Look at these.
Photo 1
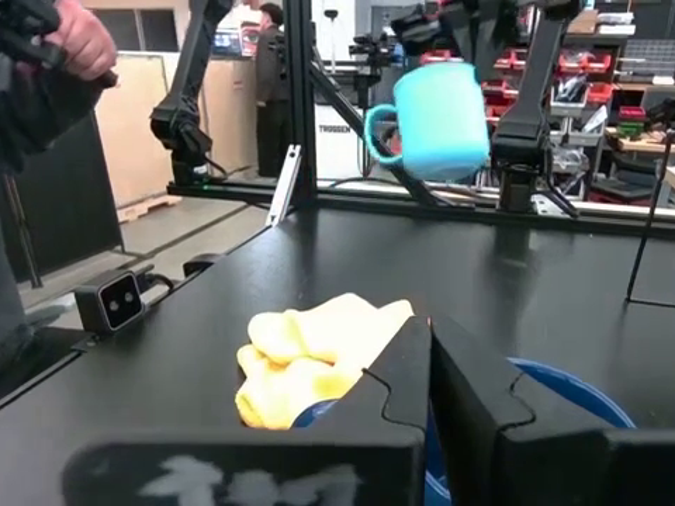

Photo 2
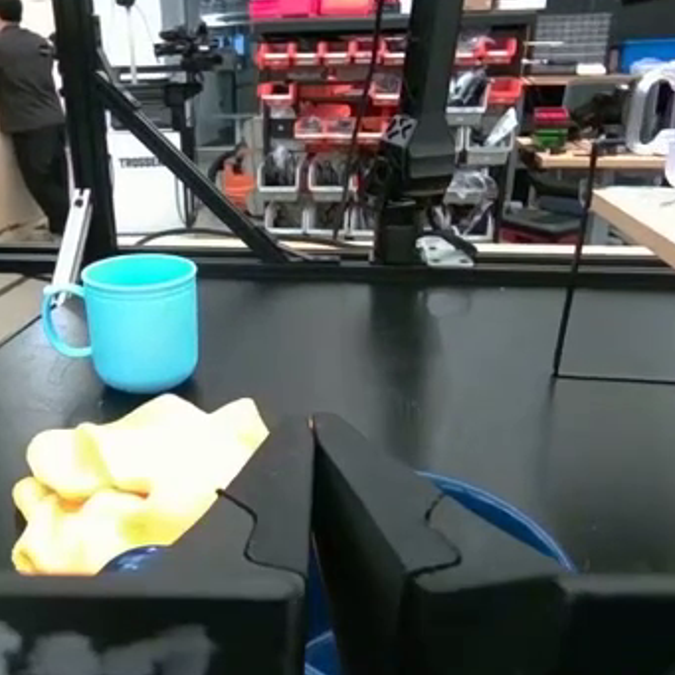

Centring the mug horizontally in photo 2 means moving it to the right.
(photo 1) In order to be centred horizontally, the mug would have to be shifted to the left.
